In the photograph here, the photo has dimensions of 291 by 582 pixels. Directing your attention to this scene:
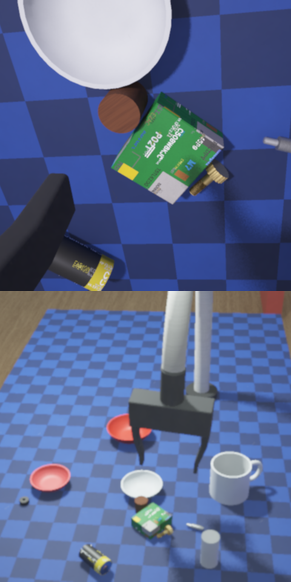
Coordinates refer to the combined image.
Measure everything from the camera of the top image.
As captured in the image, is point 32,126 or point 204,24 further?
point 32,126

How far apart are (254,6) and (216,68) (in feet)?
0.148

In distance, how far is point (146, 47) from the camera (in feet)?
0.677

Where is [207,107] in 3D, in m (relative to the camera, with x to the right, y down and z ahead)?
(0.046, -0.028, 0.231)

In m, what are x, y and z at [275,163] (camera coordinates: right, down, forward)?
(0.103, 0.014, 0.243)

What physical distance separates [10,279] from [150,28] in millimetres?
165

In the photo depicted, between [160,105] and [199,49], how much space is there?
1.86 inches

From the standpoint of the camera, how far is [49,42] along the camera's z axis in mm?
211

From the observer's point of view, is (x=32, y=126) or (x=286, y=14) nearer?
(x=286, y=14)

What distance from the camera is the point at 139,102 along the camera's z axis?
0.688 ft

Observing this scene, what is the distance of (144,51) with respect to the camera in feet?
0.681

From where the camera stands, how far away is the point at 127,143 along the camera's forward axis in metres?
0.229

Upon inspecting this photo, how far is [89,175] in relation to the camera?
278 mm

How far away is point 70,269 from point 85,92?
161 millimetres

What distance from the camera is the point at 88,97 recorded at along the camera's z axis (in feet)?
0.799

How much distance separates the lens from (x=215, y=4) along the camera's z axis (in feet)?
0.649
